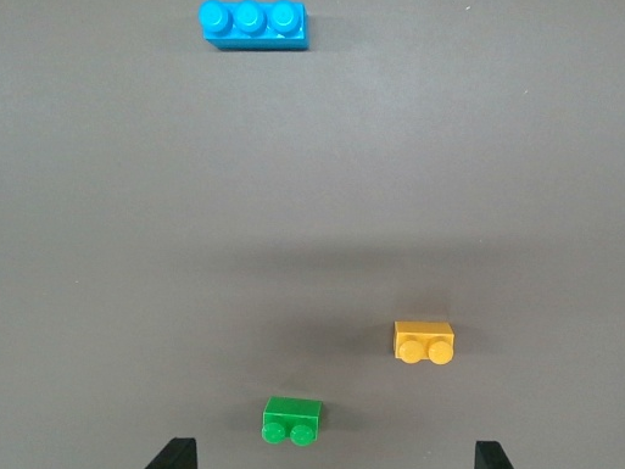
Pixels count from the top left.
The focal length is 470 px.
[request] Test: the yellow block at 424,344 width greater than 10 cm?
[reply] No.
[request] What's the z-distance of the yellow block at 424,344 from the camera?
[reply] 20.1 in.
